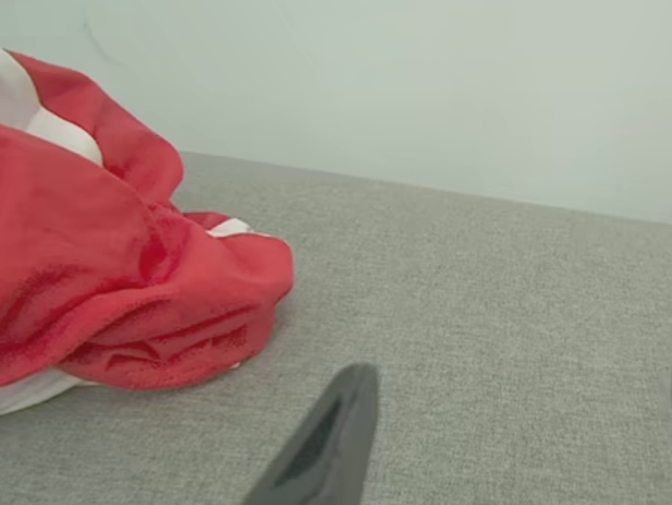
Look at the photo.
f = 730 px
I want to know how far the spot at pixel (544, 182) is from the camera.
(a) 0.20 metres
(b) 0.61 metres
(c) 0.35 metres
(d) 1.08 metres
(b) 0.61 metres
I want to know how far the spot at pixel (485, 132) is from the camera.
(a) 1.11 metres
(b) 0.61 metres
(b) 0.61 metres
I want to know how far the spot at pixel (671, 63) is from the camera.
(a) 2.96 metres
(b) 0.55 metres
(c) 1.69 metres
(d) 0.96 metres
(b) 0.55 metres
I want to know how far the spot at pixel (265, 42) is from the camera.
(a) 0.62 metres
(b) 0.34 metres
(a) 0.62 metres
I want to know how far the spot at pixel (391, 48) is from the camera.
(a) 0.60 metres
(b) 0.32 metres
(c) 1.12 metres
(d) 2.10 metres
(a) 0.60 metres
I want to know how far the spot at pixel (654, 176) is from the camera.
(a) 0.59 metres
(b) 0.95 metres
(a) 0.59 metres
